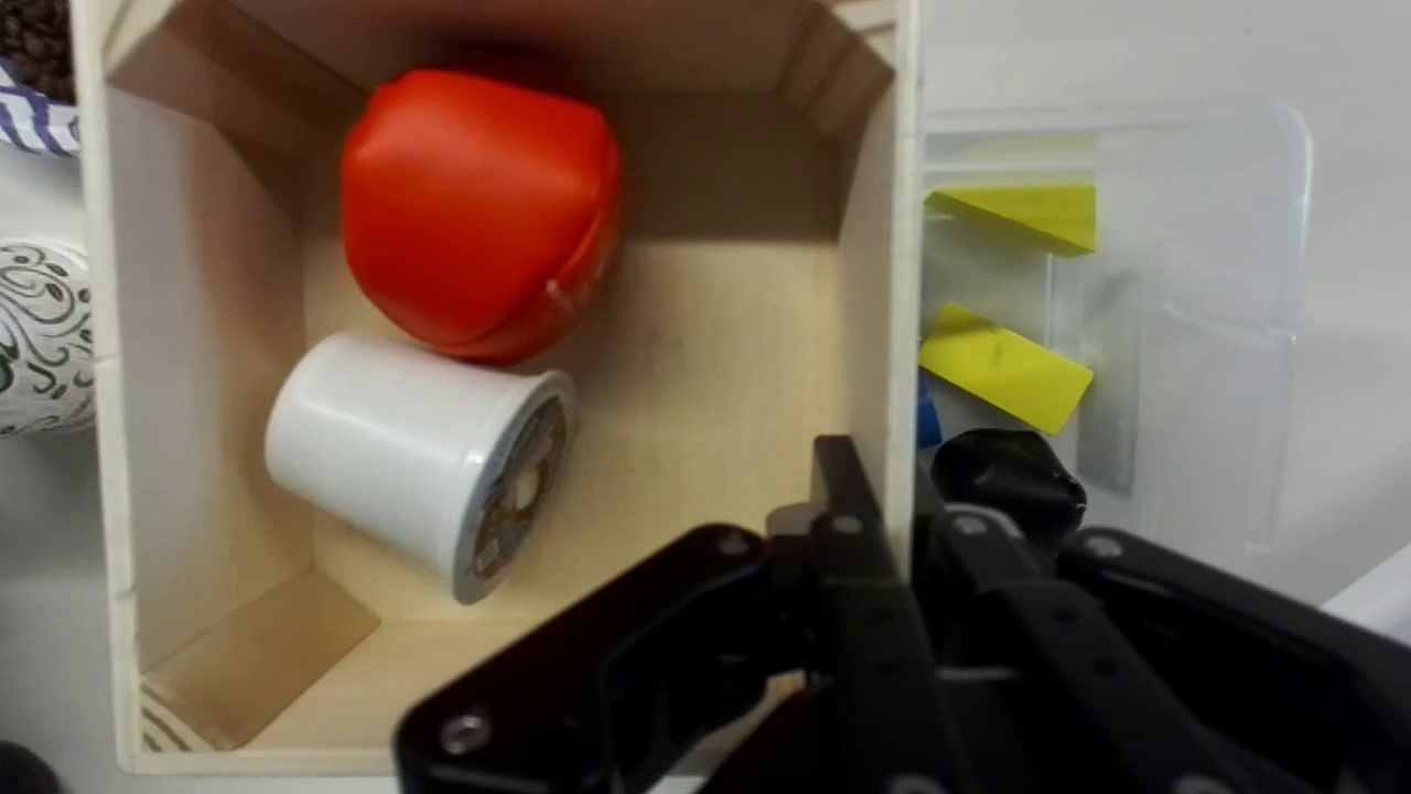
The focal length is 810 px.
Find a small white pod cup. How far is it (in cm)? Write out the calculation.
Pixel: (386, 437)
Edges: (300, 361), (542, 506)
Apparent span = √((542 - 300)² + (506 - 361)²) = 282 px
Physical span ≈ 5.7 cm
Depth = focal length · physical span / apparent span = 810 · 5.7 / 282 = 16.4 cm
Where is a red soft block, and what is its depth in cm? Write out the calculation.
Pixel: (473, 211)
Edges: (364, 289), (550, 94)
Apparent span = √((550 - 364)² + (289 - 94)²) = 269 px
Physical span ≈ 5.1 cm
Depth = focal length · physical span / apparent span = 810 · 5.1 / 269 = 15.4 cm
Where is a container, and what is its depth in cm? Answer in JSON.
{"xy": [1283, 288], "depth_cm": 33.6}
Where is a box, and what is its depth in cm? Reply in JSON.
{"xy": [718, 343], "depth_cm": 19.2}
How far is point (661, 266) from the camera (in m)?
0.191
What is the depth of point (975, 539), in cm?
12.3
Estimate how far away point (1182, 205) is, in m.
0.332
